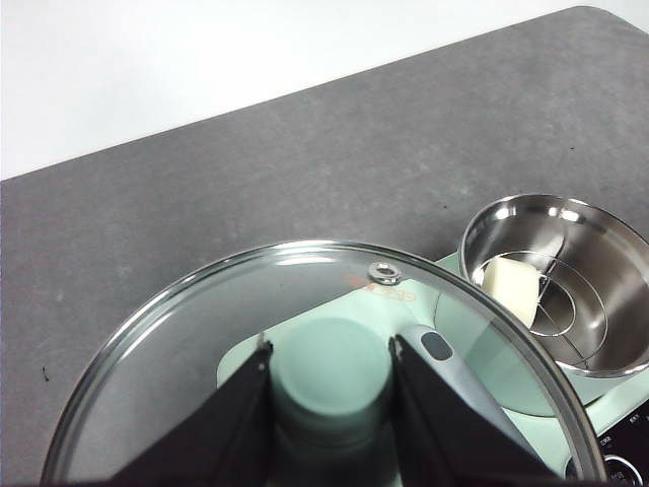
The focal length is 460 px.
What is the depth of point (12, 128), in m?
0.521
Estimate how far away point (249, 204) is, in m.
0.555
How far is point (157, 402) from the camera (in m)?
0.148
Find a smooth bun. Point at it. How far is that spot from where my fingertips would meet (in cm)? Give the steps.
Where the fingertips would meet: pixel (331, 336), depth: about 13.3 cm
Smooth bun: pixel (509, 289), depth: about 34.7 cm
Ahead = object depth - fingertip depth = 34.7 - 13.3 = 21.4 cm
Right of the fingertips: about 13.3 cm
Down from the fingertips: about 0.8 cm
Distance = sqrt(ahead^2 + right^2 + down^2) = sqrt(21.4^2 + 13.3^2 + 0.8^2) = 25.2 cm
